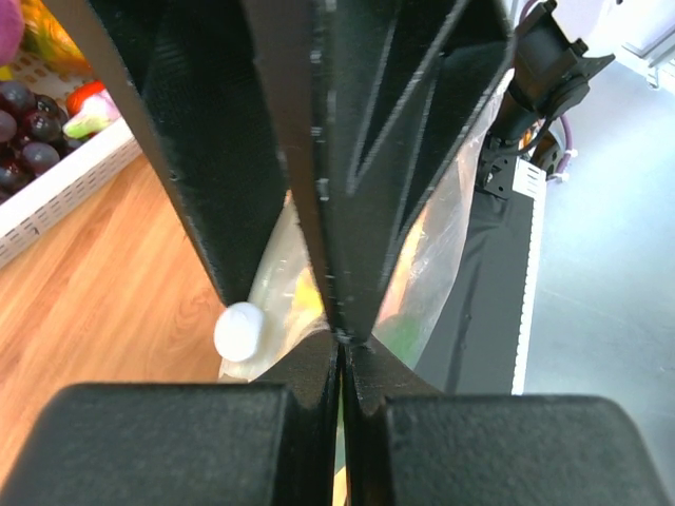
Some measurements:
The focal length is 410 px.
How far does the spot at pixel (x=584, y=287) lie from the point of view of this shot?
about 18.0 in
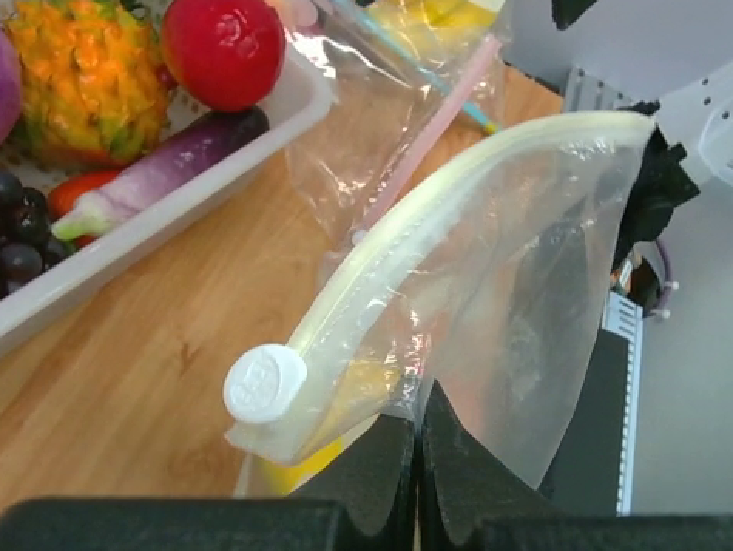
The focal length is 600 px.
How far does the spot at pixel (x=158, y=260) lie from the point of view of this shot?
about 17.1 in
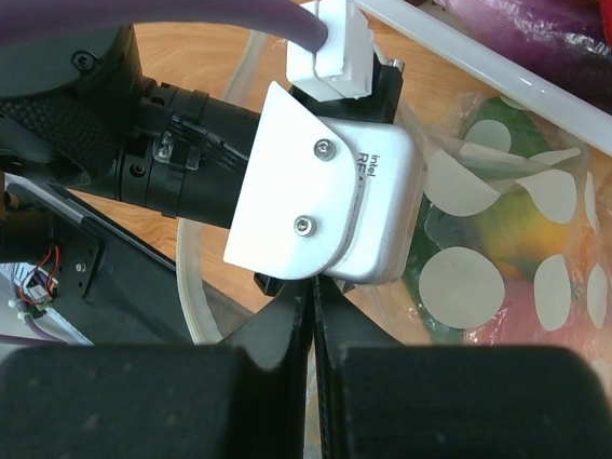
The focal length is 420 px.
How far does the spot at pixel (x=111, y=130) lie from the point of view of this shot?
about 5.3 in
